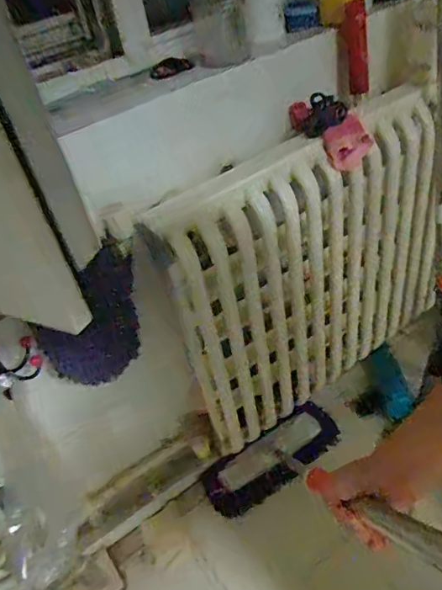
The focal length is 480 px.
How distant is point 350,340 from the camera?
1.16m

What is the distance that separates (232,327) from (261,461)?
482 millimetres

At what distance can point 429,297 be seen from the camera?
48.25 inches

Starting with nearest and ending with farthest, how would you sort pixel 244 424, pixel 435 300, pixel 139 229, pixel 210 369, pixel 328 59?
pixel 139 229, pixel 328 59, pixel 210 369, pixel 244 424, pixel 435 300

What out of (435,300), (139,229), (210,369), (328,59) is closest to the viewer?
(139,229)

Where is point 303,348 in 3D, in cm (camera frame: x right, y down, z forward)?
(19.3, 12.5, 110.5)

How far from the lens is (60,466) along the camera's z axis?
0.94 m

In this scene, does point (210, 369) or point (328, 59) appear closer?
point (328, 59)

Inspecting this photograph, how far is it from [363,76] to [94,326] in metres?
0.66

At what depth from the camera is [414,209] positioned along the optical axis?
3.388ft

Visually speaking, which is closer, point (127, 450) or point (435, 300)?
point (127, 450)

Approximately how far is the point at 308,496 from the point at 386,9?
1072mm

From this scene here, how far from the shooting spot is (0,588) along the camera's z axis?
977 mm

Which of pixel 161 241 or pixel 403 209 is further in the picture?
pixel 403 209

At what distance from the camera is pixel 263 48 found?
805 mm

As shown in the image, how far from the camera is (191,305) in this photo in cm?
85.3

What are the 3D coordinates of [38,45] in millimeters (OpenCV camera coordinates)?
(-276, -376, 738)

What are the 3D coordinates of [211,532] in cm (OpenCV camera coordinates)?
(-2.3, 57.2, 113.8)

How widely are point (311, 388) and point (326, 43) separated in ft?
2.44

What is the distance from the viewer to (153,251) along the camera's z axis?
2.378 ft

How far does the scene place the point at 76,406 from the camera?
911mm

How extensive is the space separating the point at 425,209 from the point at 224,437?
2.202 ft

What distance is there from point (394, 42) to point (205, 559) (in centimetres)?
116.5
